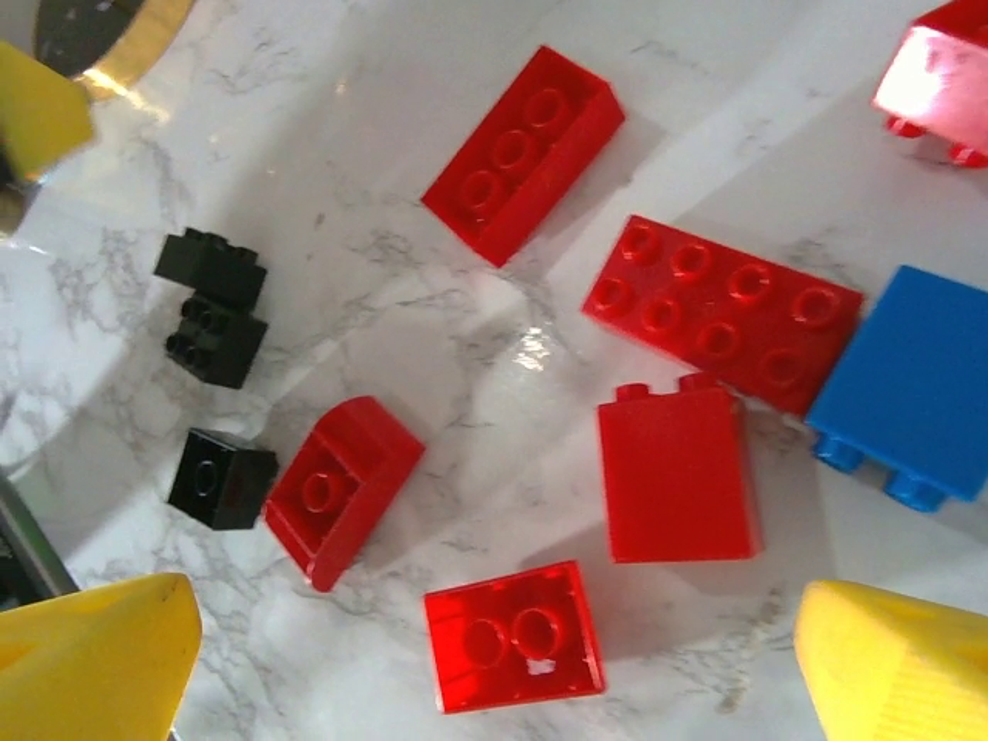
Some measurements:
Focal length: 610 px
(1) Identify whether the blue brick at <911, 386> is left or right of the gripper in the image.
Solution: Right
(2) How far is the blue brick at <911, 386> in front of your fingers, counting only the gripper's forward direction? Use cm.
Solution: ~3.9cm
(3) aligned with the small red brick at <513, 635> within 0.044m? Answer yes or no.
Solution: No
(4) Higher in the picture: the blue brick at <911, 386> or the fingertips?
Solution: The blue brick at <911, 386>
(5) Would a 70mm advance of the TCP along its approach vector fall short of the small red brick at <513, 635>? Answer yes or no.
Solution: No
